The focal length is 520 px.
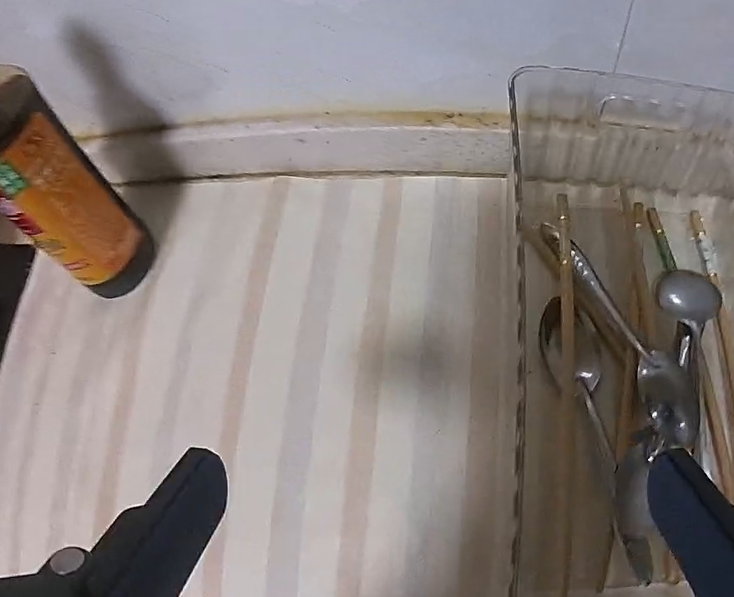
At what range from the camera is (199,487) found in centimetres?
10.2

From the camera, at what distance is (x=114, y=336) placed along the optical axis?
32.6 cm

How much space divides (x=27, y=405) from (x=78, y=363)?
0.058 m

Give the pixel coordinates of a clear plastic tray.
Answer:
[631,111]

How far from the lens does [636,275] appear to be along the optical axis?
28.6cm

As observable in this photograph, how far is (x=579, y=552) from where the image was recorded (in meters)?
0.228

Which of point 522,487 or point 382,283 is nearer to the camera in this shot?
point 522,487

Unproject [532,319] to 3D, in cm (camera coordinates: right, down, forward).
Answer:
(9.5, 1.2, 28.6)

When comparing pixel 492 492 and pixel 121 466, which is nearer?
pixel 492 492

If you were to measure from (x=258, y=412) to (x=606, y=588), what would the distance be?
0.217 m

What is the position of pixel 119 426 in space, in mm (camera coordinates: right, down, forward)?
(-162, 80, 298)

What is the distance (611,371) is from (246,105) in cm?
28.3

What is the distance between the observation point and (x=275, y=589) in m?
0.244

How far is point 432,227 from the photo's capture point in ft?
1.057

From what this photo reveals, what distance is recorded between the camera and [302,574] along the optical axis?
0.246 meters

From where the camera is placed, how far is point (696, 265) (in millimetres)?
282

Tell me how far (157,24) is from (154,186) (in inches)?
5.77

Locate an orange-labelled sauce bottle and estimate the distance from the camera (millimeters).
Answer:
(55, 186), 244 millimeters

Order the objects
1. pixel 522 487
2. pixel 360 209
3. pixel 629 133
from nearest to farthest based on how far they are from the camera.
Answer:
pixel 522 487, pixel 629 133, pixel 360 209
